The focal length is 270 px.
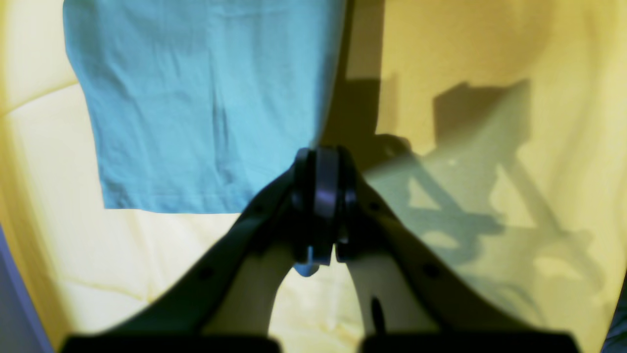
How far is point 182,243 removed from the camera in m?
0.252

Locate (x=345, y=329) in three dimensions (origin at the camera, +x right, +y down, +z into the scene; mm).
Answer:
(22, 121, 215)

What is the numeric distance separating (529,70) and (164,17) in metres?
0.239

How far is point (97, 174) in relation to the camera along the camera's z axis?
26.6 centimetres

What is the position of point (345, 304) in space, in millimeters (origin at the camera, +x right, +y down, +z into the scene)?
(22, 99, 210)

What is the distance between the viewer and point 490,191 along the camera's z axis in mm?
164

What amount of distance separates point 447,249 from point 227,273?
0.540ft

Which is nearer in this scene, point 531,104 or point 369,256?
point 369,256

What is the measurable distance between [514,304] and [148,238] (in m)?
0.317

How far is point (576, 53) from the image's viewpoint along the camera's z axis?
0.442 feet

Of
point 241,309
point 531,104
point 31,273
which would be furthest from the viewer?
point 31,273

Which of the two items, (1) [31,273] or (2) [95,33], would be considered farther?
(1) [31,273]

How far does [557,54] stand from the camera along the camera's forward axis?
0.450 feet

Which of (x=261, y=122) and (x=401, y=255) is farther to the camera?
(x=261, y=122)

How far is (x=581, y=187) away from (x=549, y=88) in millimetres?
60

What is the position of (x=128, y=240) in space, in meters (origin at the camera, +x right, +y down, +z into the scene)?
(-0.199, 0.064, 0.277)

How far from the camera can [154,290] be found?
11.14 inches

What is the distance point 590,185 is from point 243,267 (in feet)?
0.628

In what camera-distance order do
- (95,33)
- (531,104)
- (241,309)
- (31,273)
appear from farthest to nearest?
(31,273) → (95,33) → (531,104) → (241,309)

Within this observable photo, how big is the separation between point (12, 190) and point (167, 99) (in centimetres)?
28.6

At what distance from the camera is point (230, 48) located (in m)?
0.184

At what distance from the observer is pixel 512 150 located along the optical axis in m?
0.154

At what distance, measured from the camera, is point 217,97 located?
198 millimetres
